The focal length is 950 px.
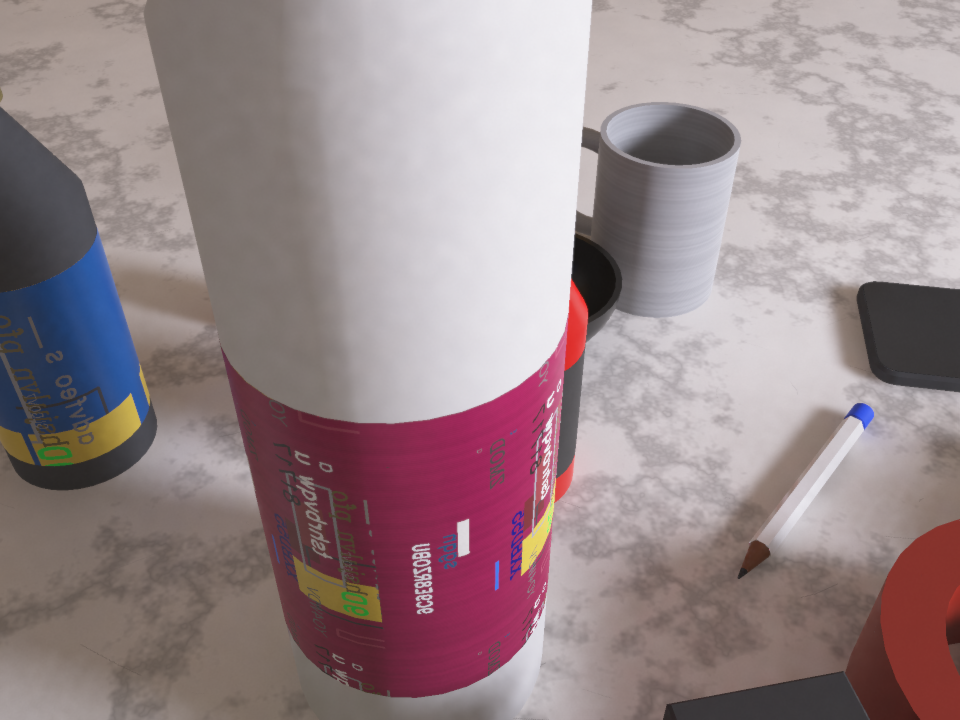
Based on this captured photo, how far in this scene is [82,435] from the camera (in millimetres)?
382

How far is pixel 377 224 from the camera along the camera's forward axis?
0.573 ft

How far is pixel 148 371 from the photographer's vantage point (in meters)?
0.45

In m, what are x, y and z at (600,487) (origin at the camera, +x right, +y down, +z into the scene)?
(0.050, 0.053, 0.399)

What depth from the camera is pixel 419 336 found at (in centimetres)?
19.4

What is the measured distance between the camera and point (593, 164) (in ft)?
1.97

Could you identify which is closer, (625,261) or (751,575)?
(751,575)

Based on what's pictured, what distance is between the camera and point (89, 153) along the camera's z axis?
2.010 ft

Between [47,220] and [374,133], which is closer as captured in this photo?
[374,133]

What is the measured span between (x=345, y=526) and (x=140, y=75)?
0.57 m

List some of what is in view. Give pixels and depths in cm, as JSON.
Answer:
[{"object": "mug", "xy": [662, 202], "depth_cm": 44.1}]

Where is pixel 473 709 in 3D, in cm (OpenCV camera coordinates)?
(-0.2, 10.9, 29.8)

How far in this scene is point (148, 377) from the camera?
1.479ft

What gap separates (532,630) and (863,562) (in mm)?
150

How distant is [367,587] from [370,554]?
0.048 feet

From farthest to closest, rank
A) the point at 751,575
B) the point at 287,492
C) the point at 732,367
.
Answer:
the point at 732,367 > the point at 751,575 > the point at 287,492

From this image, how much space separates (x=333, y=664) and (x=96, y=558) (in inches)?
5.47

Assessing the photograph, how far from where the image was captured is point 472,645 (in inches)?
10.78
